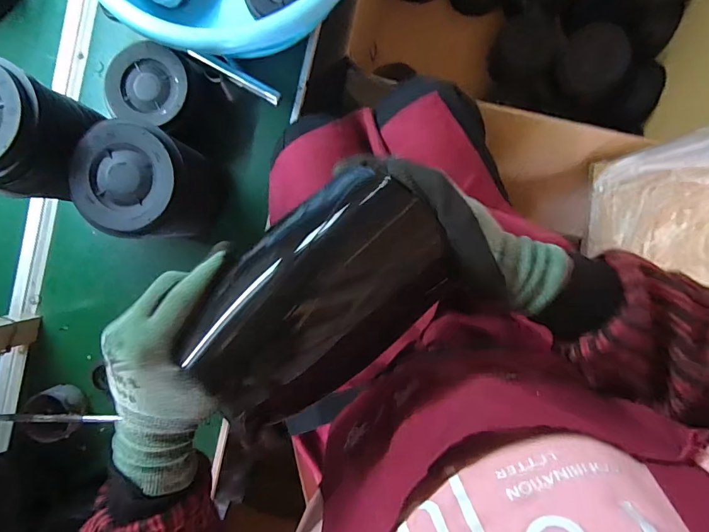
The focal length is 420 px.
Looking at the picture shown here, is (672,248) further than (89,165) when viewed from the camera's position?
Yes

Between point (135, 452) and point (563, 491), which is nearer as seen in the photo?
point (563, 491)

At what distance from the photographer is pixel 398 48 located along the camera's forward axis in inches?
36.29

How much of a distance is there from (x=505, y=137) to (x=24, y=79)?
0.611 m

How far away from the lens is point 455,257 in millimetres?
308

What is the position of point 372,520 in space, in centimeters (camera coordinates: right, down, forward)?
(0.9, 14.3, 23.7)

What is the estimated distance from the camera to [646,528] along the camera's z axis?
0.610ft

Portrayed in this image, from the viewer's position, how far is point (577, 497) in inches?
8.02

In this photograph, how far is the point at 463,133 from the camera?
50.2cm

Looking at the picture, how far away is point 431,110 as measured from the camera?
0.501 metres

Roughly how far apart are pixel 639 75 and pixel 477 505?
0.956 metres

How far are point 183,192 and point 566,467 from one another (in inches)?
19.41

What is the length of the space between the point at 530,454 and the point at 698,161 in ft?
1.900

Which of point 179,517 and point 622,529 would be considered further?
point 179,517

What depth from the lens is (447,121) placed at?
501 mm

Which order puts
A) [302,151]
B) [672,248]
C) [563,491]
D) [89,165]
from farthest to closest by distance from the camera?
1. [672,248]
2. [302,151]
3. [89,165]
4. [563,491]

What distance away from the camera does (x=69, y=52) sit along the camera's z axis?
547 millimetres

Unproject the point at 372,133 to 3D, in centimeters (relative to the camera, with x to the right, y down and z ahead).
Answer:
(2.1, -17.1, 54.6)

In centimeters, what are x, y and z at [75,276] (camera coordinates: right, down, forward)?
(-42.8, 1.6, 60.1)

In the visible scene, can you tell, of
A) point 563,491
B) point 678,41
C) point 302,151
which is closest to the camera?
point 563,491

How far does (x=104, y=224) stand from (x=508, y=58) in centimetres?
92.9

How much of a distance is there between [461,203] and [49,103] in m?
0.399

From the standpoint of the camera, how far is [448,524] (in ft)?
0.709
